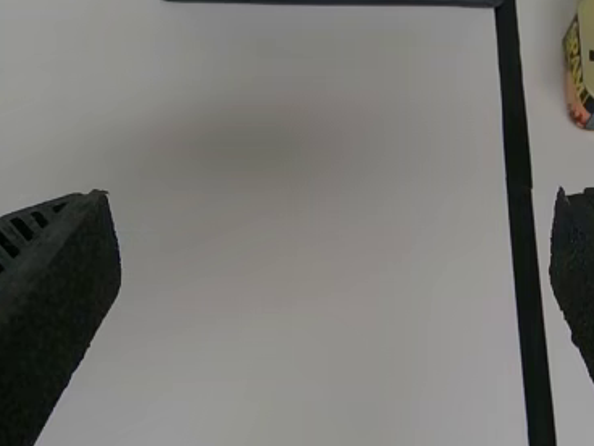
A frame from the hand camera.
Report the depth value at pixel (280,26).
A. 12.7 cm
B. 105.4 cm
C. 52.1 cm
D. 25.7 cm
C
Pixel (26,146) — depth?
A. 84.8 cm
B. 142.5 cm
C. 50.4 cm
C
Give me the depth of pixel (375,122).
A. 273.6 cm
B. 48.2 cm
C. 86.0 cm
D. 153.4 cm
B
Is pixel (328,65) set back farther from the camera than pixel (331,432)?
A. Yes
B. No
A
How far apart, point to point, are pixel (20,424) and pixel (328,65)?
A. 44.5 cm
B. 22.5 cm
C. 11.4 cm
A
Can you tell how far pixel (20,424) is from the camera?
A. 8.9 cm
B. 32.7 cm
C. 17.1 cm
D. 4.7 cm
A
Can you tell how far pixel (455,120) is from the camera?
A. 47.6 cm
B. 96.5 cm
A
